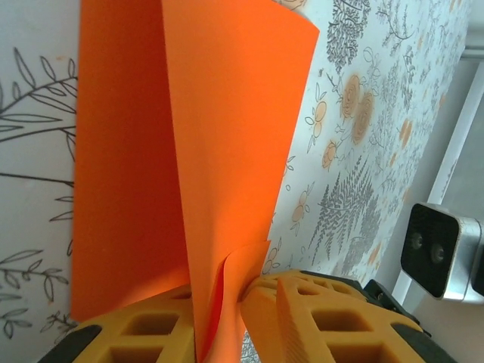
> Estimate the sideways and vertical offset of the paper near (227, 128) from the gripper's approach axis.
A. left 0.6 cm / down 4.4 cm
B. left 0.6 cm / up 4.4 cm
B
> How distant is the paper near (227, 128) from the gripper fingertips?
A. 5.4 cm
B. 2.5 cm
A
